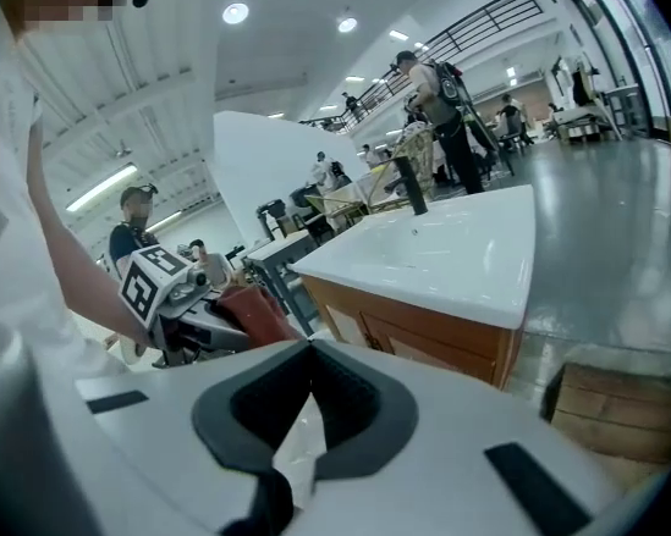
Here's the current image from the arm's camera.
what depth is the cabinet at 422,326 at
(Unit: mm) 272mm
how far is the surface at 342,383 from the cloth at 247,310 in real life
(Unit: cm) 15.5cm
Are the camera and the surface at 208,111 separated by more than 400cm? Nope
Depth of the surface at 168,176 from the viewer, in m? 2.448m
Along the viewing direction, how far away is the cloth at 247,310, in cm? 19.6cm
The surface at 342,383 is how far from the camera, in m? 0.082m
